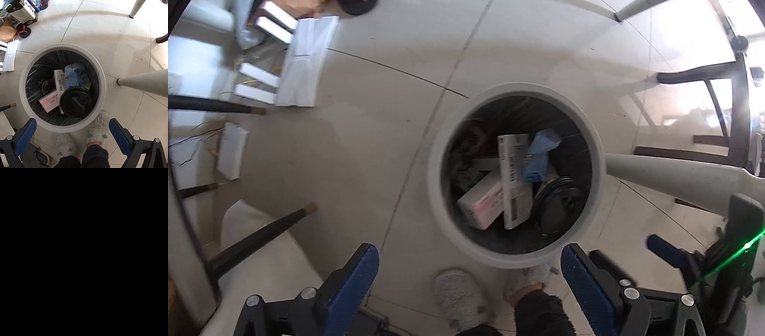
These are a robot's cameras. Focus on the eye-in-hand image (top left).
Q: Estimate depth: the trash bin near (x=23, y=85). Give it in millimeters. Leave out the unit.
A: 243
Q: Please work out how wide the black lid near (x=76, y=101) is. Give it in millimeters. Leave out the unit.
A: 83
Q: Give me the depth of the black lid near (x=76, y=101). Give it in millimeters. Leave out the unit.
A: 217
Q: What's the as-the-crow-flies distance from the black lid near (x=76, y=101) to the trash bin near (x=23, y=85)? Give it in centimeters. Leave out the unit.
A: 17
